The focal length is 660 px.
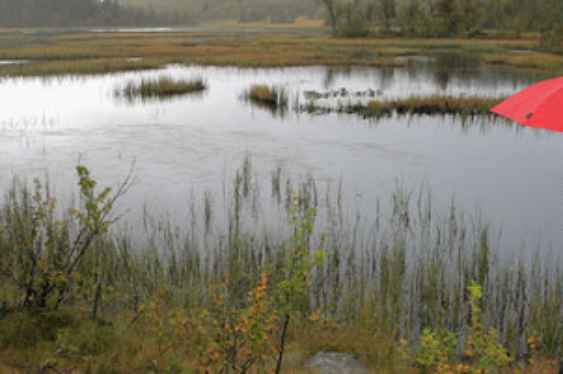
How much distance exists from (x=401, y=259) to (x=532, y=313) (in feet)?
8.21

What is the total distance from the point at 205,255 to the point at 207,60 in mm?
42339

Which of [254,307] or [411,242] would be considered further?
[411,242]

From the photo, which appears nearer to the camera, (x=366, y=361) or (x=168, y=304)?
(x=366, y=361)

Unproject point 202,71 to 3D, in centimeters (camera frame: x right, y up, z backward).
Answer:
(-543, 782, -4558)

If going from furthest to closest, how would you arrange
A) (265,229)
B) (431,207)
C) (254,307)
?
(431,207) > (265,229) > (254,307)

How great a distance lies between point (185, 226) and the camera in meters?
13.4

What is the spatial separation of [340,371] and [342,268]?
13.0 feet

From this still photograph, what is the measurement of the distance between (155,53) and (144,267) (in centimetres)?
5037

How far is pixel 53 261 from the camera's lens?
849 cm

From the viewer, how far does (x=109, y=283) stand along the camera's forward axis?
9826 millimetres

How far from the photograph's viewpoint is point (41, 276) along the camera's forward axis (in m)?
8.08

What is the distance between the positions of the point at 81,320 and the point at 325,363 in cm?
307

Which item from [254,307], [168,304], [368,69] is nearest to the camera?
[254,307]

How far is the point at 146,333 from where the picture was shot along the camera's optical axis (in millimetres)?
7982

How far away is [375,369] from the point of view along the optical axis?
24.5ft

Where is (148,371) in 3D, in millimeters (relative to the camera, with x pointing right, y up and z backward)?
(-1450, -2008, -7000)

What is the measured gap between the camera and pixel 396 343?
8289 millimetres

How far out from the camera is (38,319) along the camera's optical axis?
309 inches

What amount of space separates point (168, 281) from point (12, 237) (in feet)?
9.53

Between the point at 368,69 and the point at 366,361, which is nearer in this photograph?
the point at 366,361

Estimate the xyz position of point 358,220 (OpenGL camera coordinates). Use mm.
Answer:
(1609, -714, -13734)

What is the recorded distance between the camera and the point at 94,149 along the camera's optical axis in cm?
2024
